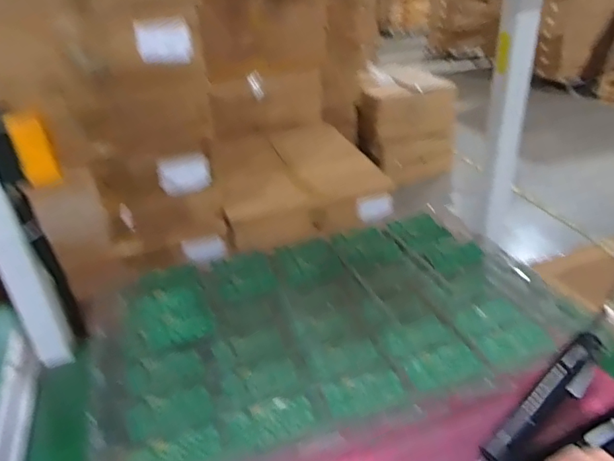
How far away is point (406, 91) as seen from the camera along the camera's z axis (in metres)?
2.662

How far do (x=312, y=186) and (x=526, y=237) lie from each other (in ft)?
4.469

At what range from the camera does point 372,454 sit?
54.6cm

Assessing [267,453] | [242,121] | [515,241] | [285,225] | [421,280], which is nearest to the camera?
[267,453]

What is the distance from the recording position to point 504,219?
2.415 metres

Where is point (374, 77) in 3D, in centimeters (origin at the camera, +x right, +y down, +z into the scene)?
(38.2, -86.2, 279.1)

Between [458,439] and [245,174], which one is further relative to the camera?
[245,174]

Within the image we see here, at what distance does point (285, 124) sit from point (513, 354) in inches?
60.24

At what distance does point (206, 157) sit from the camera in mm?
1251

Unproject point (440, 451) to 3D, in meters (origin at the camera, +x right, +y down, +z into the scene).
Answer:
(0.152, 0.251, 0.548)

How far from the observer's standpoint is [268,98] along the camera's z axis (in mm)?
1882

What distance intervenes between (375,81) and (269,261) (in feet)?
7.087

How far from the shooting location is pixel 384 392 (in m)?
0.606

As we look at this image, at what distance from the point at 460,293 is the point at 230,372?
37.0 cm

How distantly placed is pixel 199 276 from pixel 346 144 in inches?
40.03

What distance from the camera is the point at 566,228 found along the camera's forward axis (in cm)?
231.9

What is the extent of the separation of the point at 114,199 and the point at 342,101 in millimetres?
1442

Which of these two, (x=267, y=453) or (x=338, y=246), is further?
(x=338, y=246)

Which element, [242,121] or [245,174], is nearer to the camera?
[245,174]

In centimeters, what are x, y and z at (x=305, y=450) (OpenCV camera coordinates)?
(-0.1, 24.7, 55.0)

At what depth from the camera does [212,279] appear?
0.817 m

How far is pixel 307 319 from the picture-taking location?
73.7 centimetres

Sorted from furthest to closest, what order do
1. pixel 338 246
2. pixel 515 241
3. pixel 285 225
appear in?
pixel 515 241
pixel 285 225
pixel 338 246
